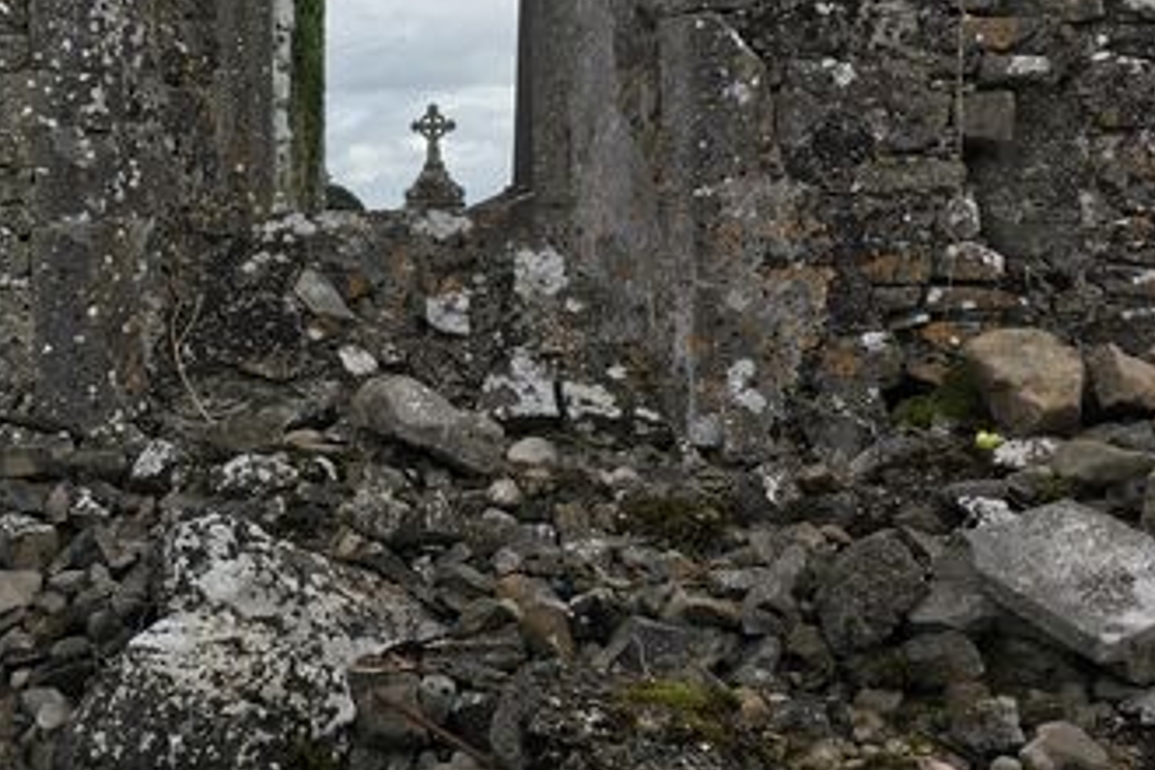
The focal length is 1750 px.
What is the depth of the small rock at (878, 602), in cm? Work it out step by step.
Edges: (871, 534), (871, 653)
Real size ~ 30.6 cm
Apparent size = 653 - 534 = 119 px
Depth = focal length * real size / apparent size = 1750 * 30.6 / 119 = 450.0 cm
